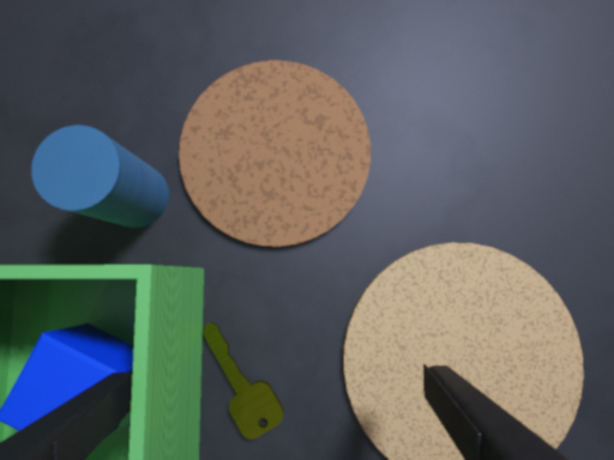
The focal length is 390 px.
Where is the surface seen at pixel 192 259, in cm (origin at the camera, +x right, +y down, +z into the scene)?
(-5.1, 1.3, 17.4)

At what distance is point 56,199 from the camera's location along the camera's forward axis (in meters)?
0.13

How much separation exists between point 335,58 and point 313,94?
23mm

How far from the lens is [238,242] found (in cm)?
17.5

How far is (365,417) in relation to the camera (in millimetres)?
163

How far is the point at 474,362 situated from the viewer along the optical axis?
166mm

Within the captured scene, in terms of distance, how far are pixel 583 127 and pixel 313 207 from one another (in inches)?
5.19

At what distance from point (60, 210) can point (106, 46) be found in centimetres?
8.0

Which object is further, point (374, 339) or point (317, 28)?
point (317, 28)

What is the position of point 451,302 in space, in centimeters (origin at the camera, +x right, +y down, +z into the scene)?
(6.2, 3.1, 16.9)

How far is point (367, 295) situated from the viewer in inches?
6.64

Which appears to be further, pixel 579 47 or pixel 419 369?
pixel 579 47

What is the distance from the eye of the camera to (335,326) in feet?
0.56

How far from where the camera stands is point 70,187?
129mm

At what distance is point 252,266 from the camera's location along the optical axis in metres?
0.17

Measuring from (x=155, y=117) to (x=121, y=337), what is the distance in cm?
9.9
